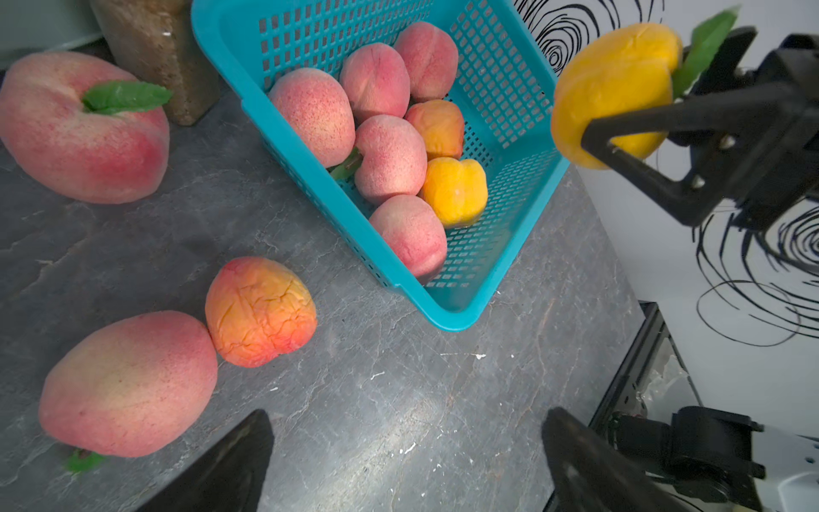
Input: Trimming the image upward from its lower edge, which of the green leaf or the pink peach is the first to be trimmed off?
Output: The pink peach.
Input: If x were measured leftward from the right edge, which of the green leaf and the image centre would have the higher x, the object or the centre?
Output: The centre.
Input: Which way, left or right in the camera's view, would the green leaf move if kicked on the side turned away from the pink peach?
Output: Left.
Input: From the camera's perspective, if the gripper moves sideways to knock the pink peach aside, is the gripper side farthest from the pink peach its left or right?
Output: Right.
